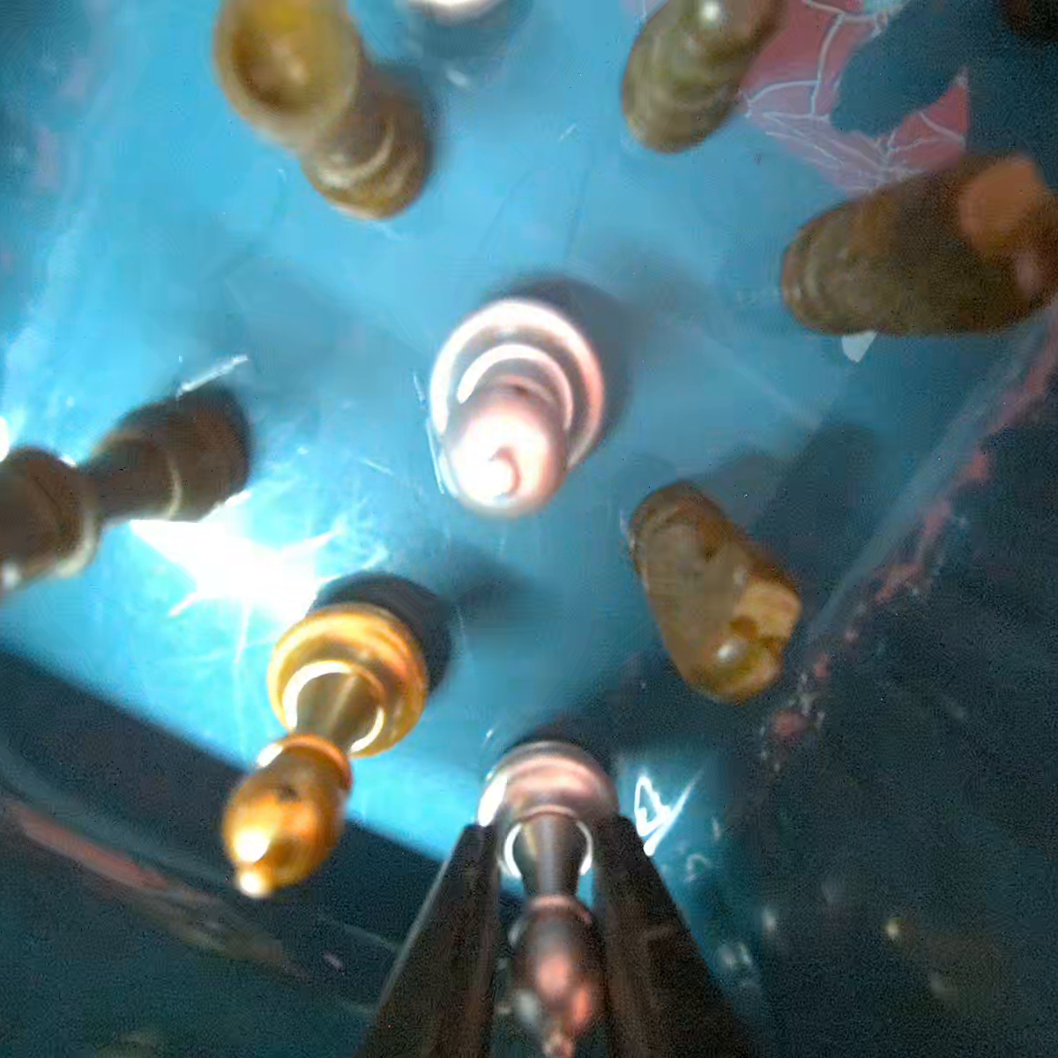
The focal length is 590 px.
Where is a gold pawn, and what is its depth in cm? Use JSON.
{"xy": [301, 82], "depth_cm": 5.6}
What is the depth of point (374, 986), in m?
0.12
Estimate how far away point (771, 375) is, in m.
0.09
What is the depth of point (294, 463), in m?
0.10
